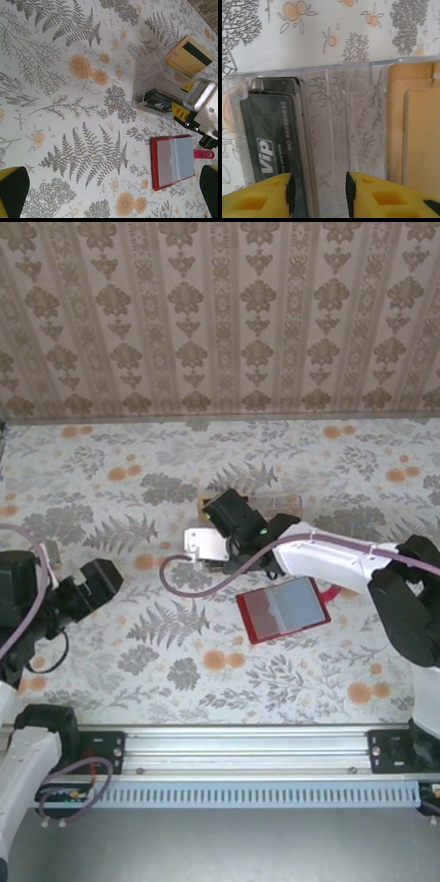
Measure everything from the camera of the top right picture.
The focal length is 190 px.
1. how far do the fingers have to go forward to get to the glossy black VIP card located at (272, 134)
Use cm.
Close to 2.1 cm.
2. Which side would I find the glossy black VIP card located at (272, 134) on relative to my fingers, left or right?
Left for the glossy black VIP card located at (272, 134).
